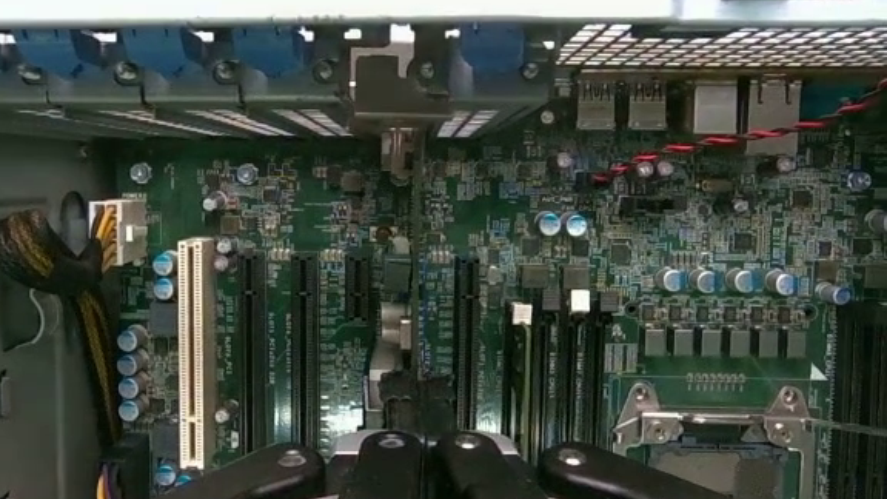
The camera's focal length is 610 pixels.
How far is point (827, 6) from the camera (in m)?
0.079
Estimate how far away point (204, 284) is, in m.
0.222
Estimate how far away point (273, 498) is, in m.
0.094
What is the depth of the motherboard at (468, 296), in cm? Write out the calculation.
Real span ≈ 27.6 cm
Edge pixels: (121, 277), (845, 318)
Span in pixels = √((845 − 121)² + (318 − 277)²) = 725 px
Depth = focal length × real span / span in pixels = 610 × 27.6 / 725 = 23.2 cm
